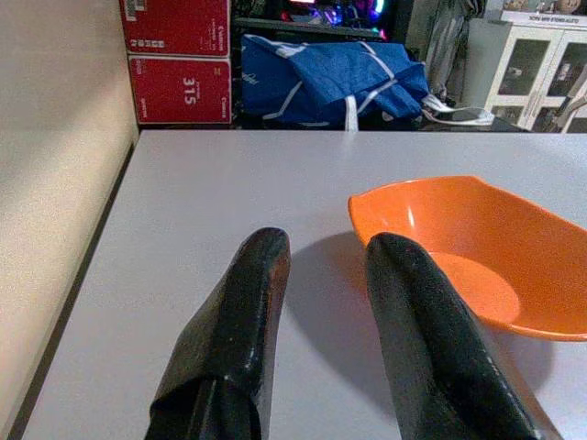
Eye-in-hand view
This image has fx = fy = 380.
> Compute the depth of the spot at pixel 320,81 in camera coordinates. Give it in metres.
0.628 metres
> Determine whether the spot at pixel 161,234 is positioned at a distance of less than 0.2 metres from the camera. Return a boolean.
false
> Can you measure the spot at pixel 154,92 to the spot at pixel 161,234 in metres?
0.354 metres
> depth of the spot at pixel 154,92
Give it in metres.
0.606 metres
> What's the depth to the spot at pixel 224,302 in metres?
0.068 metres
> Which is farther out, the spot at pixel 113,46 or the spot at pixel 307,324?
the spot at pixel 113,46
